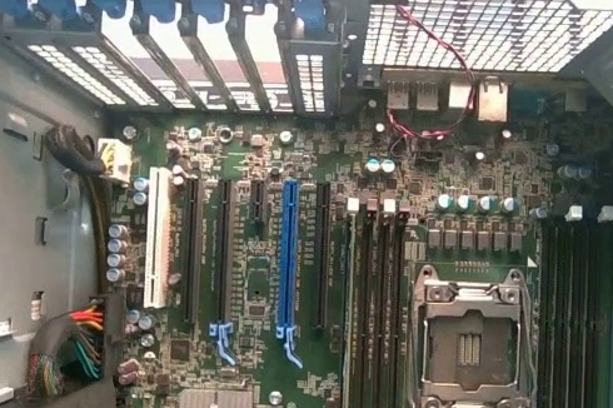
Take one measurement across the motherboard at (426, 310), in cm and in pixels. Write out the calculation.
Real size ≈ 30.4 cm
Edge pixels: (129, 310), (608, 311)
Apparent size = √((608 − 129)² + (311 − 310)²) = 479 px
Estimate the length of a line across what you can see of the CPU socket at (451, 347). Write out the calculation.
Real size ≈ 7.8 cm
Edge pixels: (409, 346), (530, 351)
Apparent size = √((530 − 409)² + (351 − 346)²) = 121 px
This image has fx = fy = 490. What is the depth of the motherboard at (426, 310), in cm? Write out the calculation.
Depth = focal length × real size / apparent size = 490 × 30.4 / 479 = 31.1 cm
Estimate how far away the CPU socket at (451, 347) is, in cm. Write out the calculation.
Depth = focal length × real size / apparent size = 490 × 7.8 / 121 = 31.6 cm
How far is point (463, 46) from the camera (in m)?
0.251
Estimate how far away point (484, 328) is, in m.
0.311
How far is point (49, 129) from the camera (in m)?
0.258
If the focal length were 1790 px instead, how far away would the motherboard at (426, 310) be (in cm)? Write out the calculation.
Depth = focal length × real size / apparent size = 1790 × 30.4 / 479 = 113.6 cm
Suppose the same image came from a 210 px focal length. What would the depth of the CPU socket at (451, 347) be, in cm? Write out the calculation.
Depth = focal length × real size / apparent size = 210 × 7.8 / 121 = 13.5 cm
